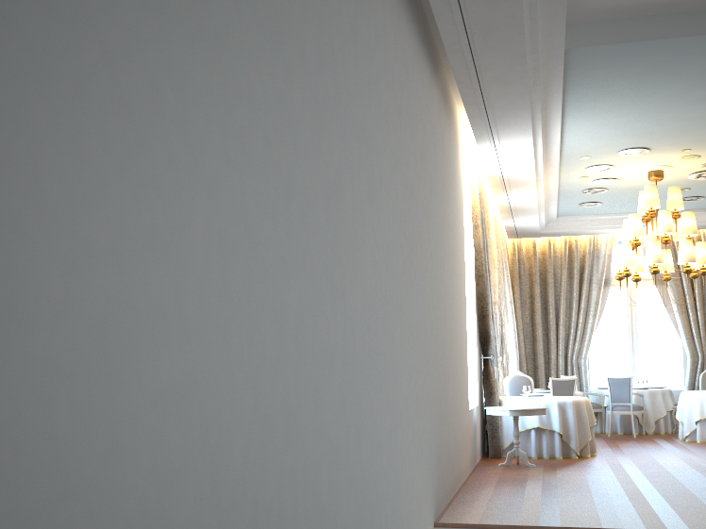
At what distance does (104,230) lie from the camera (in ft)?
6.39

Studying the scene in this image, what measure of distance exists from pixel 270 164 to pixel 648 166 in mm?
10917

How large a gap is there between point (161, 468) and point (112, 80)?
99cm

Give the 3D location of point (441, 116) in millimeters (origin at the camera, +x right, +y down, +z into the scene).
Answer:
(911, -1529, 8718)

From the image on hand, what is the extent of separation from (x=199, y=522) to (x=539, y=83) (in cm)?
694

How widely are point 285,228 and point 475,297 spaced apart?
8.91m

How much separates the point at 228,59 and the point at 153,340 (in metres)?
1.09

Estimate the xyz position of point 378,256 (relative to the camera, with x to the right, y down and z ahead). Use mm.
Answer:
(153, -51, 5142)

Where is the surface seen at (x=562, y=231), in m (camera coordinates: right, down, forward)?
(4.32, -0.68, 17.41)

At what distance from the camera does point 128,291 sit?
2049mm

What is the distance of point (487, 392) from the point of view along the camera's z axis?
40.0ft

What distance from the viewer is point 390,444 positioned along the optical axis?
528cm

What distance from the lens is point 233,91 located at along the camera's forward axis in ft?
9.27

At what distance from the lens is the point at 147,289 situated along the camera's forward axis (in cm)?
215

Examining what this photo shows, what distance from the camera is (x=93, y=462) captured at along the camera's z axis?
185 cm

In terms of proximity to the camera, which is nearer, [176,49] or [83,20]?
[83,20]

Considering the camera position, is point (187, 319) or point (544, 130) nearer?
point (187, 319)

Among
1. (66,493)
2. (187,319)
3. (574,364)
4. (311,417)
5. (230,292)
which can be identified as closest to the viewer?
(66,493)

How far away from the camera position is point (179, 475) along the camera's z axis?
2.28m

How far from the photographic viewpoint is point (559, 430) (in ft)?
38.6

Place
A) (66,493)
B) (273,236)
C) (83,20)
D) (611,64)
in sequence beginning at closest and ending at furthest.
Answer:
(66,493), (83,20), (273,236), (611,64)

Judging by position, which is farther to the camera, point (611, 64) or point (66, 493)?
point (611, 64)

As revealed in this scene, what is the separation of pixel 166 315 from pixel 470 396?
9978 mm
